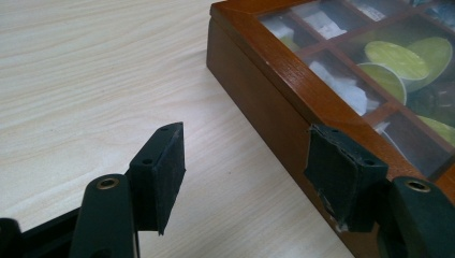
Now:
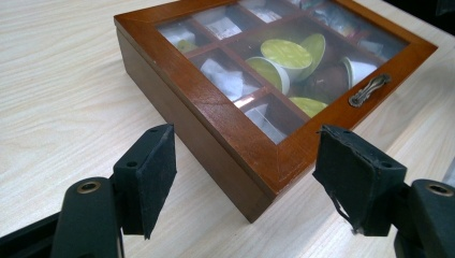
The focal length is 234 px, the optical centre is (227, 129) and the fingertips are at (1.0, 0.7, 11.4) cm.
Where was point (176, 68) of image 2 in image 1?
[291, 72]
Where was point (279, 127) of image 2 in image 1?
[411, 155]
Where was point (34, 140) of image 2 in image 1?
[119, 136]
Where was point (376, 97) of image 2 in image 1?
out of view
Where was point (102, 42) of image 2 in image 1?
[178, 31]
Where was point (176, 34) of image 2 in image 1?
[275, 30]
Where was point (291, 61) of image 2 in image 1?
[405, 70]
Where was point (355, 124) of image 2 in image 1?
out of view
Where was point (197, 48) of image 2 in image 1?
[304, 48]
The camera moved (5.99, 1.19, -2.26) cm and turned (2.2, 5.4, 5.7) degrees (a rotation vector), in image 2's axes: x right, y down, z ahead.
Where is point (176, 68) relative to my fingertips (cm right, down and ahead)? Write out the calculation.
Same point in image 1: (291, 72)
Lens distortion: small
Without the rotation = (291, 72) rotated by (-2.2, -5.4, -5.7) degrees = (262, 78)
Shift in x = 262 - 176 = 86 px
Pixels from centre = 262 - 227 = 35 px
Depth = (focal length * move right - pixels from centre * move ahead) / shift = (234 * 5.99 - 35 * (-2.26)) / 86 = (1401.66 - (-79.1)) / 86 = 1480.76 / 86 = 17.2 cm
Right of the camera = (x - centre x) * depth / focal length = (176 - 227) * 17.2 / 234 = -3.7 cm
Down from the camera = (y - centre y) * depth / focal length = (68 - 129) * 17.2 / 234 = -4.5 cm
From the fingertips = (right, down, depth) - fingertips = (-3.7, -4.5, 17.2) - (1.0, 0.7, 11.4) = (-4.7, -5.2, 5.8) cm
Would closing now pinch that exact spot? no
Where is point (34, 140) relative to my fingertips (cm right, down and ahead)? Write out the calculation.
Same point in image 1: (119, 136)
Lens distortion: small
Without the rotation = (119, 136) rotated by (-2.2, -5.4, -5.7) degrees = (92, 158)
Shift in x = 92 - 34 = 58 px
Pixels from centre = 92 - 227 = -135 px
Depth = (focal length * move right - pixels from centre * move ahead) / shift = (234 * 5.99 - (-135) * (-2.26)) / 58 = (1401.66 - 305.1) / 58 = 1096.56 / 58 = 18.9 cm
Right of the camera = (x - centre x) * depth / focal length = (34 - 227) * 18.9 / 234 = -15.6 cm
Down from the camera = (y - centre y) * depth / focal length = (140 - 129) * 18.9 / 234 = 0.9 cm
From the fingertips = (right, down, depth) - fingertips = (-15.6, 0.9, 18.9) - (1.0, 0.7, 11.4) = (-16.6, 0.2, 7.5) cm
Would closing now pinch that exact spot? no
